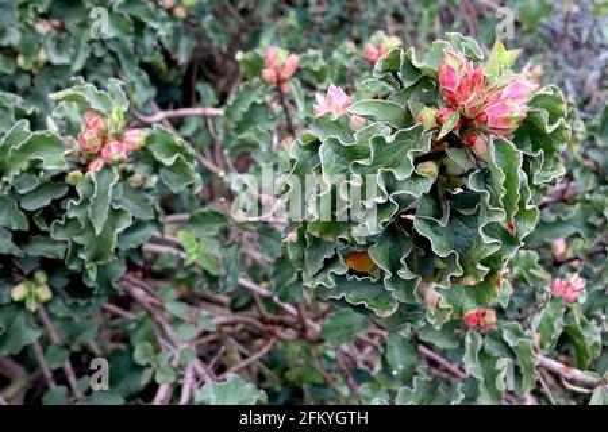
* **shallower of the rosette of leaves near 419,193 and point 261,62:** the rosette of leaves near 419,193
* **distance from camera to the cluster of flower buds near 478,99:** 0.47m
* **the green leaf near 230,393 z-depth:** 0.60m
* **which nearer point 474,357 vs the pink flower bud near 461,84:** the pink flower bud near 461,84
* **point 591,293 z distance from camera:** 0.64m
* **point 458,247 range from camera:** 0.48m
